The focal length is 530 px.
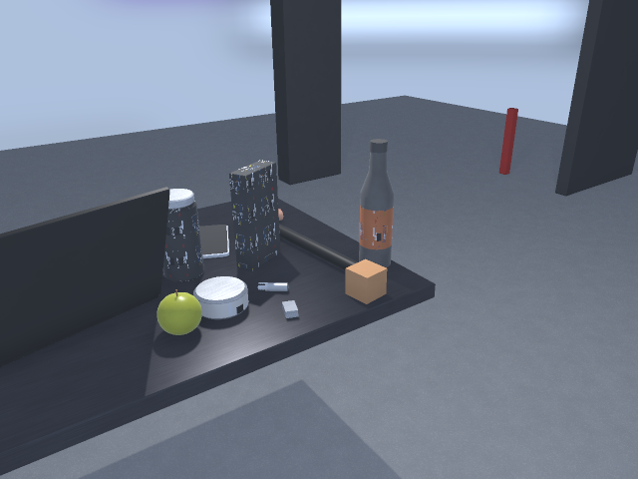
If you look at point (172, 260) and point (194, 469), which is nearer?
point (172, 260)

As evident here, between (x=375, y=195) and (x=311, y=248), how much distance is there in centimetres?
17.8

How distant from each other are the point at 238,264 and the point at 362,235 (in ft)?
0.770

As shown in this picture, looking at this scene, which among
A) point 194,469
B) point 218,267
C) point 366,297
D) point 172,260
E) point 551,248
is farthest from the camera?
point 551,248

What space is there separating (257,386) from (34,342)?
1047 millimetres

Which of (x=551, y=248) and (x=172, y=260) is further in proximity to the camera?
(x=551, y=248)

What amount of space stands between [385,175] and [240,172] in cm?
25.0

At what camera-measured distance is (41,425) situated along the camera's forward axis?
62.1 cm

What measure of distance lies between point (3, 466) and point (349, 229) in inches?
93.70

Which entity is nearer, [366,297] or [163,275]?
[366,297]

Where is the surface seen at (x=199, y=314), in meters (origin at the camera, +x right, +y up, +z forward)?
(-0.175, -0.111, 0.778)

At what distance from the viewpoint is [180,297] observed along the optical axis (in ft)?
2.523

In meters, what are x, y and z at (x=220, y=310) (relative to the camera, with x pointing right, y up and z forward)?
(-0.151, -0.110, 0.812)

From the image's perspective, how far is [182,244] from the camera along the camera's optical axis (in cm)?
90.2

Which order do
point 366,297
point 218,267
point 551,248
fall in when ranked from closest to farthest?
point 366,297 < point 218,267 < point 551,248

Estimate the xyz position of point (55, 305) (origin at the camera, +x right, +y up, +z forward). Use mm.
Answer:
(-364, -91, 729)

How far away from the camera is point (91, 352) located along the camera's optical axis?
0.750 metres

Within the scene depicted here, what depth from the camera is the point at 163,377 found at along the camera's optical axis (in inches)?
27.45

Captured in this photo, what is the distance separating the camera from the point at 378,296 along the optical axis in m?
0.875

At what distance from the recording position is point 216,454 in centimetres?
145.8

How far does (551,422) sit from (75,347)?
4.446 ft

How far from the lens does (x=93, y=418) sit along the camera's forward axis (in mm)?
632

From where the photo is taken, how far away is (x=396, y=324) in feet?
6.659
